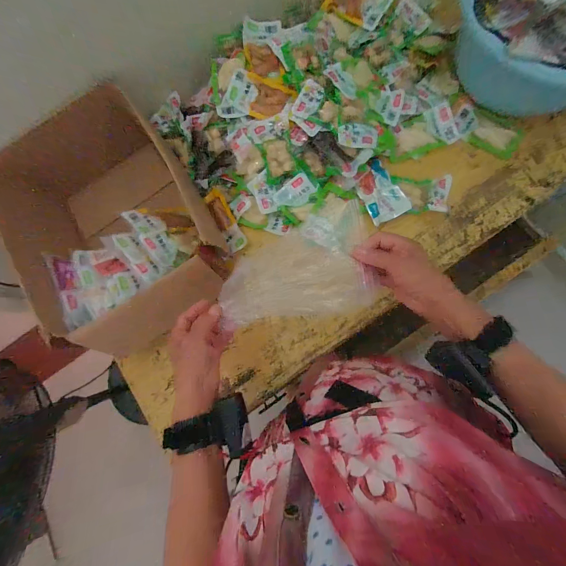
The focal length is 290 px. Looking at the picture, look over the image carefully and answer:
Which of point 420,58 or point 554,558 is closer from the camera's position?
point 554,558

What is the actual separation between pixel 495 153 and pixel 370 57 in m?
0.33

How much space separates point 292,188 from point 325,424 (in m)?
0.44

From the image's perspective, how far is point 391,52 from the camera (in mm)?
612

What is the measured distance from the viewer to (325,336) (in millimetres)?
579

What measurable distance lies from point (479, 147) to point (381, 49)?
0.954ft

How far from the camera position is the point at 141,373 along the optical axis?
598 mm

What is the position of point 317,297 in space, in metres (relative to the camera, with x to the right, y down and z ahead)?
(0.069, 0.030, 0.589)

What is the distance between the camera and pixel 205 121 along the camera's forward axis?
61.2cm

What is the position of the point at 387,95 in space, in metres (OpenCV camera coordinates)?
(0.212, -0.382, 0.595)

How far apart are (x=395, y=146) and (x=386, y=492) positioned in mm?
606

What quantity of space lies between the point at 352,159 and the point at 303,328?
13.50 inches

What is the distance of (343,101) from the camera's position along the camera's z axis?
0.55m

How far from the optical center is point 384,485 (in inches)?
8.80

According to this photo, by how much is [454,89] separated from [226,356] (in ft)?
2.37

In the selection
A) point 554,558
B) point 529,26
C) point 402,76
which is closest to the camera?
point 554,558

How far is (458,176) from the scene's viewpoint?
0.60 meters

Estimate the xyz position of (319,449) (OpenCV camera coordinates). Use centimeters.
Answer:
(3.6, 16.4, 28.9)

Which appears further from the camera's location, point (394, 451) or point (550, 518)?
point (394, 451)

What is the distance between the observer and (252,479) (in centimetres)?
31.1

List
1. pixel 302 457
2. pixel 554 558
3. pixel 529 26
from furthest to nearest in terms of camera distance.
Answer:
pixel 529 26 → pixel 302 457 → pixel 554 558

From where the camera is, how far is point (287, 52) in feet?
1.91

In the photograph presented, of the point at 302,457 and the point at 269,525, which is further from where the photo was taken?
the point at 302,457
